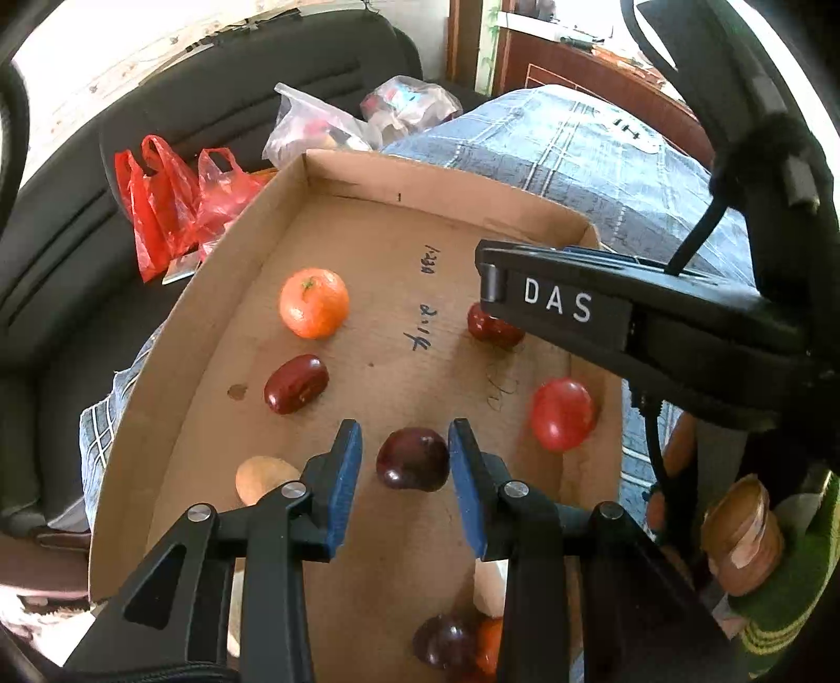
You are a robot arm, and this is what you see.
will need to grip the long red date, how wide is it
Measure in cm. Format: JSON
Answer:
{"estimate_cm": 2.0}
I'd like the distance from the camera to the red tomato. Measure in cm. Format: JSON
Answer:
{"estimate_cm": 12.7}
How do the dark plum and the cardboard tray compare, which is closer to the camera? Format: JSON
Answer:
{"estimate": "dark plum"}
